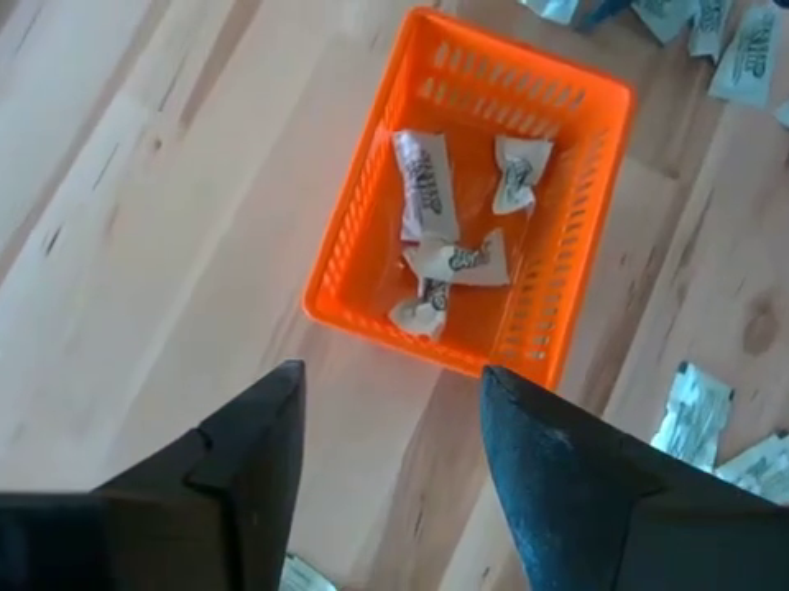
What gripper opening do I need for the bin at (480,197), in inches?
4.5 in

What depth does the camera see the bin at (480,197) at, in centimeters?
29.0 cm

